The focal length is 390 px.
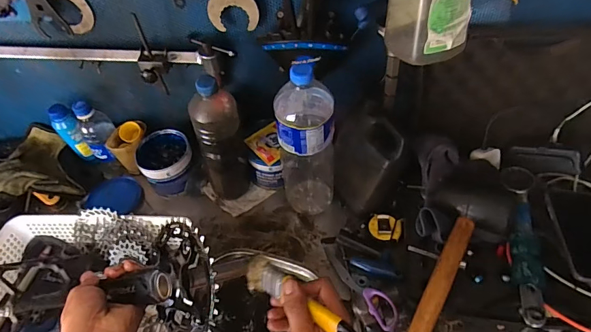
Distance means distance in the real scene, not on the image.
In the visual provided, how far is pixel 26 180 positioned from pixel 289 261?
0.538 m

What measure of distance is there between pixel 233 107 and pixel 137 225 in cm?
25.1

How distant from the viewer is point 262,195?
754 millimetres

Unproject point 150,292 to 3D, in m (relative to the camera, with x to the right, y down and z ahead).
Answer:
(-0.158, 0.139, 0.421)

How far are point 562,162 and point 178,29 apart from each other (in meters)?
0.652

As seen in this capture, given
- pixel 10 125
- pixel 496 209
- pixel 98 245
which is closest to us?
pixel 496 209

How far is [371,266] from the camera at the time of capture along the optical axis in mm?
620

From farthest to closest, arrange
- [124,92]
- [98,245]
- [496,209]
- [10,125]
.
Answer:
[10,125]
[124,92]
[98,245]
[496,209]

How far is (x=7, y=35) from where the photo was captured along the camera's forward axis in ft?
2.085

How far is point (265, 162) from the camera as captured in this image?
2.265 feet

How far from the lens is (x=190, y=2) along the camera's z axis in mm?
588

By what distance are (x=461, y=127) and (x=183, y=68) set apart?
19.39 inches

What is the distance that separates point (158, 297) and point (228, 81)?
0.398 m

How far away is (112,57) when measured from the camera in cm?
64.1

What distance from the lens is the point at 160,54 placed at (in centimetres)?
63.4

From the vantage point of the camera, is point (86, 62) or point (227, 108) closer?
point (227, 108)

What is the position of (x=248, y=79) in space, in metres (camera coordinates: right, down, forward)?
(-0.083, -0.155, 0.686)

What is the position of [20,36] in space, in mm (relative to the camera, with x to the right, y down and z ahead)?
(-449, -212, 630)

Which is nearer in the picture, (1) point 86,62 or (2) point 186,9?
(2) point 186,9

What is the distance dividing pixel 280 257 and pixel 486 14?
0.500 metres

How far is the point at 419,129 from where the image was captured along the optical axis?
0.654 m

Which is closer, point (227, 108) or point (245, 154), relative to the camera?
point (227, 108)

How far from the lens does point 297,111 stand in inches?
21.15
